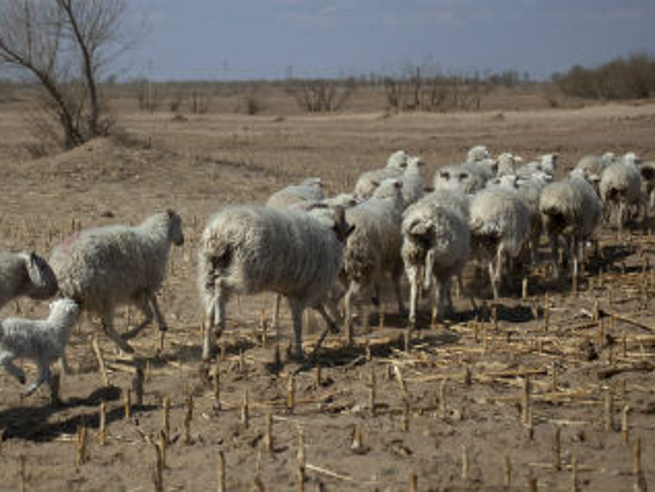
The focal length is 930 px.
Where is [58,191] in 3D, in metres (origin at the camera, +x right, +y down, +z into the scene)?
(-5.13, -1.05, 17.46)

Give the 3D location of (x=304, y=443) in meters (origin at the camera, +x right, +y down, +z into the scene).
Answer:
(-0.15, 1.31, 6.18)

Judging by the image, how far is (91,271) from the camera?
7931mm

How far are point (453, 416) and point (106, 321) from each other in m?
3.32

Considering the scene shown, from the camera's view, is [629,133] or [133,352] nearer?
[133,352]

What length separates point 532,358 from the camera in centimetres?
814

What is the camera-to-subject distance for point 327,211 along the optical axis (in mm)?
9461

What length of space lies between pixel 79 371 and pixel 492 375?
359 cm

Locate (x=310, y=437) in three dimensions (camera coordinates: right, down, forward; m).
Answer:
(-0.11, 1.31, 6.36)

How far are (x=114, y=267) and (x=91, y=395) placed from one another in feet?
4.08

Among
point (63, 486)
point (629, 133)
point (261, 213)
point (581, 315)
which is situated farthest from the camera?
point (629, 133)

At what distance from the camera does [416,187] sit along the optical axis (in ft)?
44.1

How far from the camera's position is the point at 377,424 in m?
6.61

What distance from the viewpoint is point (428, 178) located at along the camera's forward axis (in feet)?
75.8

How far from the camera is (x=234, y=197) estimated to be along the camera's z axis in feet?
58.9

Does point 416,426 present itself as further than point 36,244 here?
No

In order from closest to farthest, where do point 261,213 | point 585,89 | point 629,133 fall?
point 261,213 < point 629,133 < point 585,89

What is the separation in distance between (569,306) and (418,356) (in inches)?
102

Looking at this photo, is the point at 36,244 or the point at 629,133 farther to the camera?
the point at 629,133

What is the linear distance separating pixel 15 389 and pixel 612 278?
7.18 metres

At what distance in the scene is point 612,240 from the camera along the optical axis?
14.8 metres

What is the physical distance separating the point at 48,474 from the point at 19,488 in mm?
253

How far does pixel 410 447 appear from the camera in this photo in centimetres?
619
